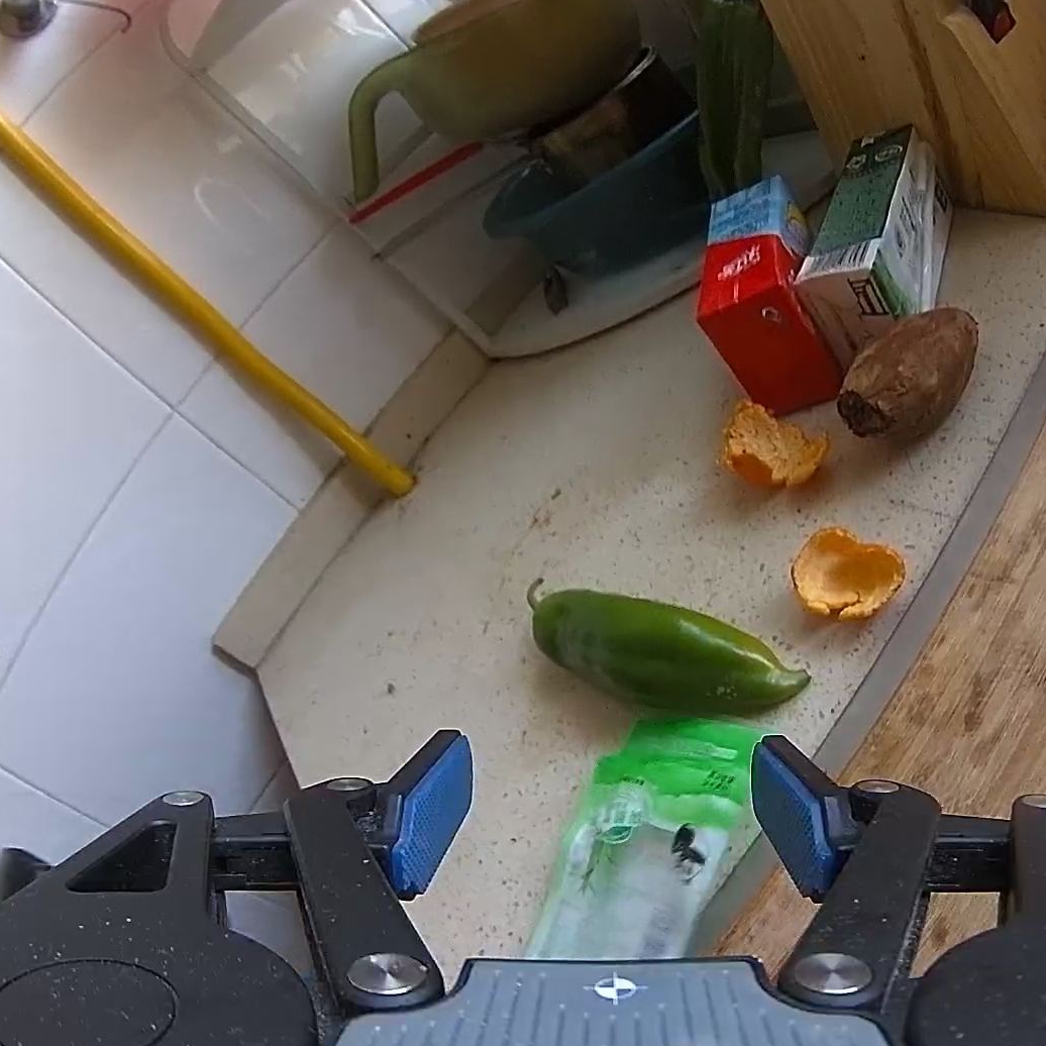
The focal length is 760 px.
If you tore the picture into two strips with a vertical tear separating the sweet potato from the green pepper at pixel (667, 652), which strip would the green pepper at pixel (667, 652) be on, the left or right strip?
left
The sweet potato is not as close as the green pepper at pixel (667, 652) to which side edge of the photo, right or left?
left
Treating the image as a 2D array with row 0 at the bottom, is the sweet potato in a lower-numbered row than the wooden knife block at pixel (900, 34)?
yes
A caption banner slides in from one edge of the photo. From which edge, top or bottom, must it come to cover the sweet potato before the wooden knife block at pixel (900, 34)?
bottom
